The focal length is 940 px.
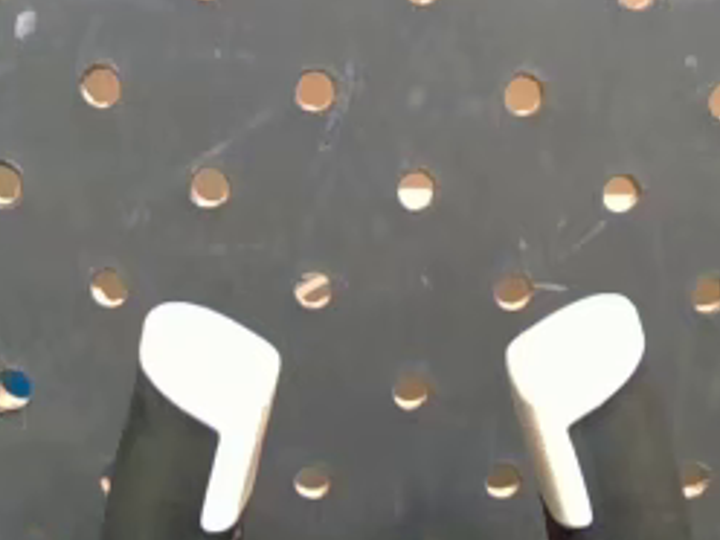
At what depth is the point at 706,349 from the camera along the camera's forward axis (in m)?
0.121

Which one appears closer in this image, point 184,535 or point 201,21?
point 184,535

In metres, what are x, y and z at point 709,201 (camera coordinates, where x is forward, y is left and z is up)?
(0.117, -0.044, 0.008)

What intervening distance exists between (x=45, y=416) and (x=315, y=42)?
5.8cm

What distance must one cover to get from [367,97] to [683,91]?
0.126ft

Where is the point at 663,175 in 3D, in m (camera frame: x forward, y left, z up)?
(0.116, -0.038, 0.012)

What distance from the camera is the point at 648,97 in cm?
11.4

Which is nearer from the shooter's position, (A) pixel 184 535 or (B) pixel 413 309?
(A) pixel 184 535

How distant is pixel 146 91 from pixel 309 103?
19 mm

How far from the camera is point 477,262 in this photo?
0.118 meters

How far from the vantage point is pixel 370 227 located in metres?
0.116

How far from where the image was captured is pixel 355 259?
11.7cm

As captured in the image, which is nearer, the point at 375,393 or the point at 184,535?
the point at 184,535

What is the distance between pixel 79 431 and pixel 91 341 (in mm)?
12

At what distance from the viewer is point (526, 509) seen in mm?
126

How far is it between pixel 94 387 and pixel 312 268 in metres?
0.032

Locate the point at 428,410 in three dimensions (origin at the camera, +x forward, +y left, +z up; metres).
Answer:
(0.122, -0.009, -0.018)

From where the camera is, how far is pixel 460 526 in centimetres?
12.6

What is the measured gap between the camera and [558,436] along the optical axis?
0.263 ft

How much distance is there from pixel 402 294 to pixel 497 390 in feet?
0.059

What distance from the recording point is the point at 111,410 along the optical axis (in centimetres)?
12.1
